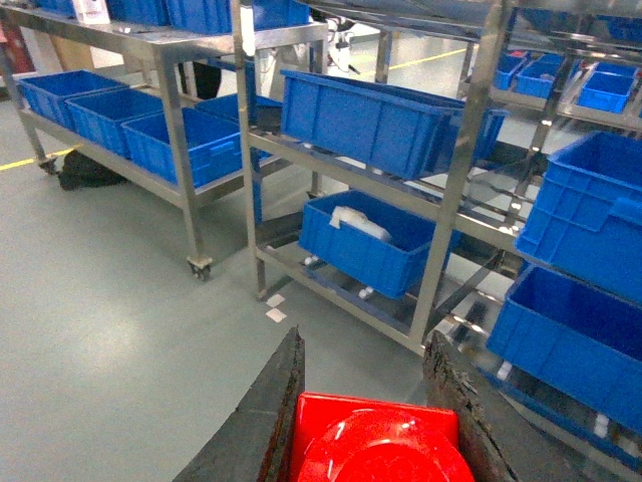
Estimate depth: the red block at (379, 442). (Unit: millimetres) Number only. 70
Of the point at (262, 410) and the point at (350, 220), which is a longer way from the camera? point at (350, 220)
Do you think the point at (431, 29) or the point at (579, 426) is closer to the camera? point at (579, 426)
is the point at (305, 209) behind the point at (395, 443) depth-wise Yes
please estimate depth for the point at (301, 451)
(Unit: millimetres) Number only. 80
